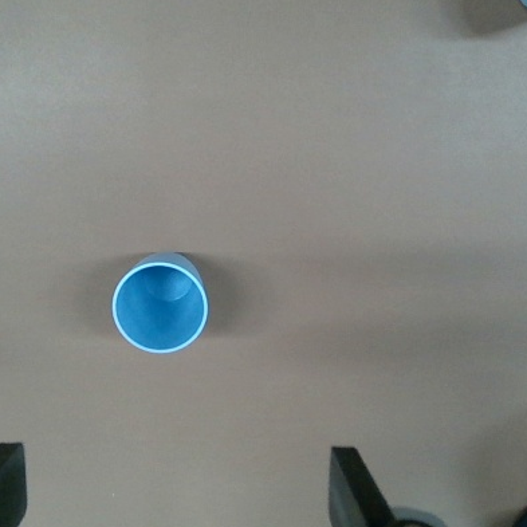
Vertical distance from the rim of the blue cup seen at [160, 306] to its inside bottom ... 9.2 centimetres
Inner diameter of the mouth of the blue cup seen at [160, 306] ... 7.3 centimetres
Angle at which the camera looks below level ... 76 deg
